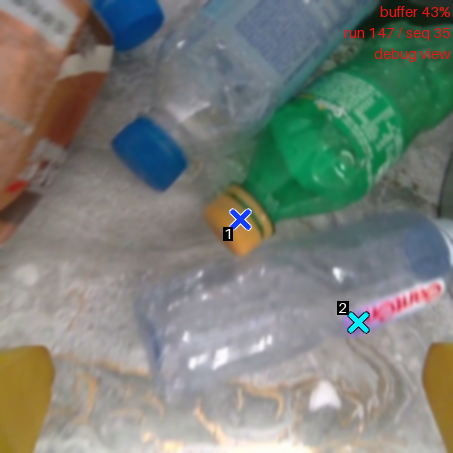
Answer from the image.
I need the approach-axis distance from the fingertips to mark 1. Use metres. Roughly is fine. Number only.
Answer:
0.08
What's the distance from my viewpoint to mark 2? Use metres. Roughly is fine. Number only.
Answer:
0.17
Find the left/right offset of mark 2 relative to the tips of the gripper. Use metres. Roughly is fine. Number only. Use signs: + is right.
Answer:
0.06
